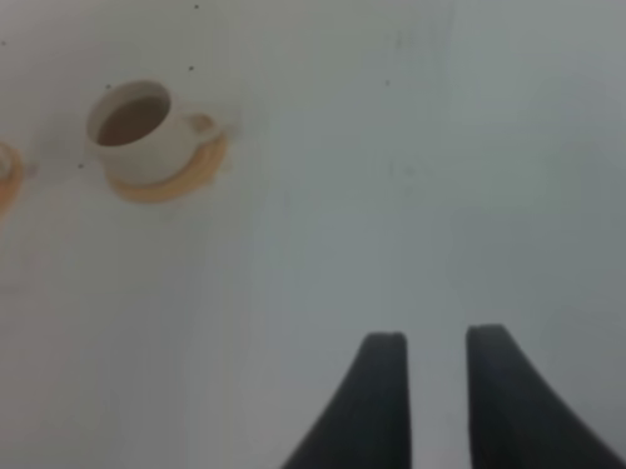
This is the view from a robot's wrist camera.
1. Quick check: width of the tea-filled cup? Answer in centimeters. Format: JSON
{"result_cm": 6.0}
